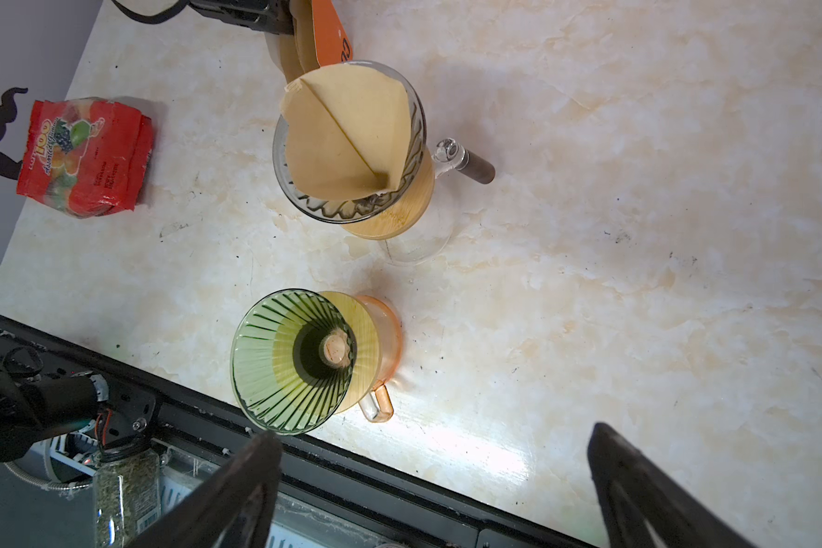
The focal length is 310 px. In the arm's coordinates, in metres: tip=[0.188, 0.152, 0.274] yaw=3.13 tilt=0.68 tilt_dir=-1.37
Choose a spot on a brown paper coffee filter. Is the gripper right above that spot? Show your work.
Brown paper coffee filter: at (345, 105)
Where the gripper would land: (471, 361)
Offset right in the image ≈ -0.077 m
Offset up in the image ≈ 0.182 m
Image right, in the arm's axes = (cos(yaw), sin(yaw)) = (cos(3.13), sin(3.13)) = (-1.000, 0.012)
Image up, in the arm's axes = (-sin(yaw), cos(yaw)) = (-0.012, -1.000)
Move = offset right · image right + offset up · image up = -0.077 · (-1.000, 0.012) + 0.182 · (-0.012, -1.000) = (0.075, -0.183) m
Goal = tip + move = (0.188, 0.152) + (0.075, -0.183) = (0.263, -0.031) m
Distance to move = √(0.075² + (-0.183)²) = 0.198 m
Lined up (within 0.02 m)? 0.198 ≥ 0.02, so no
